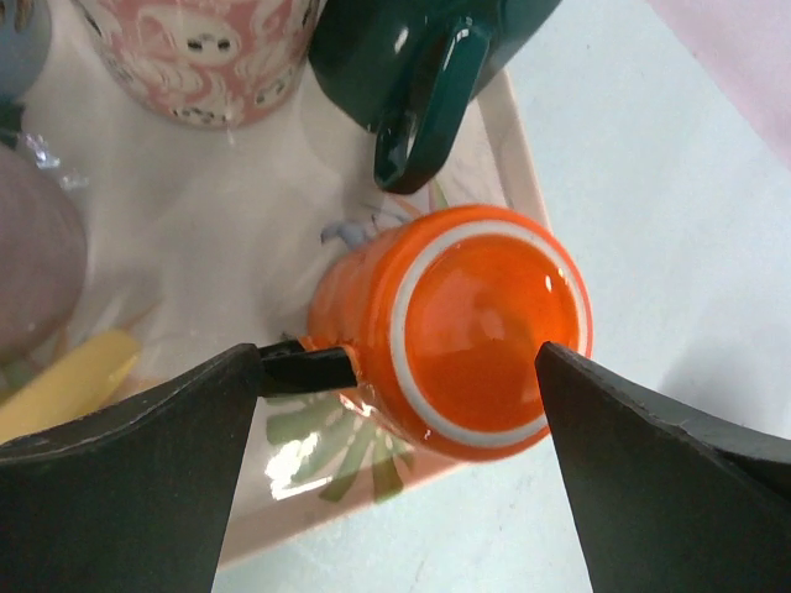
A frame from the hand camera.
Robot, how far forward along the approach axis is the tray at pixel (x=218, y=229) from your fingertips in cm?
7.2 cm
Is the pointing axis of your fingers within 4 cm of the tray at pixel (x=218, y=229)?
no
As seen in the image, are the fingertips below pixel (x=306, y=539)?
no
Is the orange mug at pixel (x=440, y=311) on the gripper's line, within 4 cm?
yes
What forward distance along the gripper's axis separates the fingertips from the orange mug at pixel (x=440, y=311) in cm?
0.8 cm
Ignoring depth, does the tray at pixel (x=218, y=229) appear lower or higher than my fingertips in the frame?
higher
